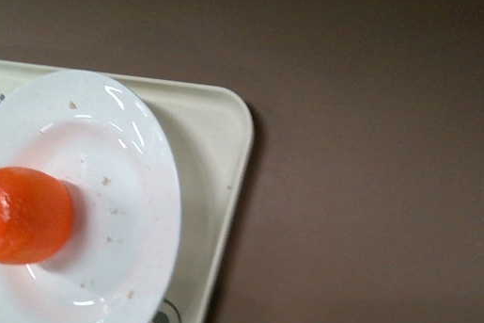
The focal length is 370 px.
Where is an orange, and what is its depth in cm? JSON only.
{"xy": [19, 210], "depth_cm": 25.7}
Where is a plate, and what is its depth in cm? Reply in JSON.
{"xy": [75, 125], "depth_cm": 29.5}
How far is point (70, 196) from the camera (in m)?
0.300
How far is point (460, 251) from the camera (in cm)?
20.1
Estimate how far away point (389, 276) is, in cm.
21.4
